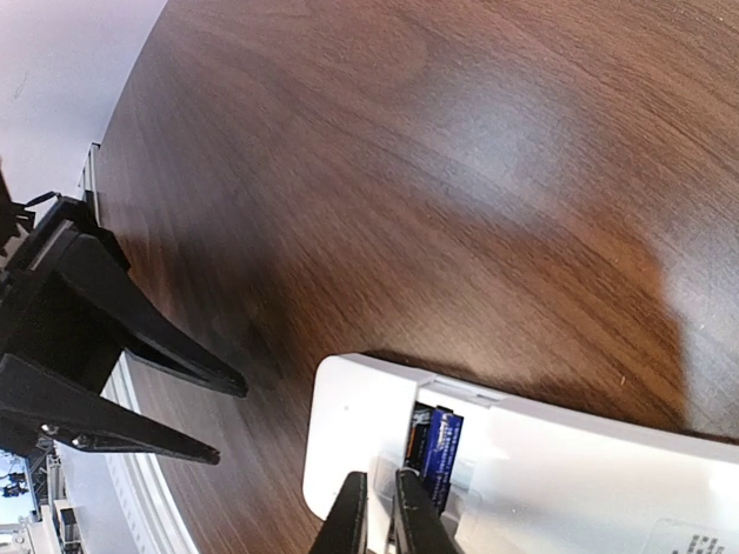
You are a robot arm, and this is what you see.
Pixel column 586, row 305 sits 8.4 centimeters from the camera.
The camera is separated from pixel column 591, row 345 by 8.2 centimeters.
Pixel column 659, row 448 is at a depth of 5.7 centimeters.
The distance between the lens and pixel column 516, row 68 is 9.9 centimeters.
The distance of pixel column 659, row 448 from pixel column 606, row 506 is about 1.6 centimeters.
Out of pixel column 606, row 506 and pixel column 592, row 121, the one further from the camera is pixel column 592, row 121.
